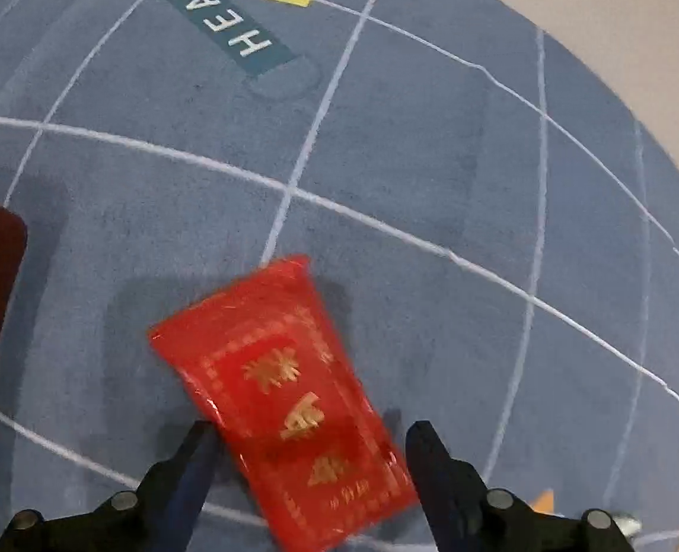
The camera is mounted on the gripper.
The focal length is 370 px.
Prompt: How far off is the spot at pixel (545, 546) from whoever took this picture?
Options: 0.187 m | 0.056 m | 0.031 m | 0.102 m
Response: 0.056 m

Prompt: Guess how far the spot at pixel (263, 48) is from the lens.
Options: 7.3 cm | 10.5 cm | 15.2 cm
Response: 15.2 cm

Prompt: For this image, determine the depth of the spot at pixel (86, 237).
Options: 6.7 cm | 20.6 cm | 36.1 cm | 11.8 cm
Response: 11.8 cm

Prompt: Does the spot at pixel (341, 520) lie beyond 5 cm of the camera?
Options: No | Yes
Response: Yes

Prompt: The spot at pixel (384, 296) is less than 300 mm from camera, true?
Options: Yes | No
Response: Yes

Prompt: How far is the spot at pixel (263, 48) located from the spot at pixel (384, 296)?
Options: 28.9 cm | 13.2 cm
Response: 13.2 cm

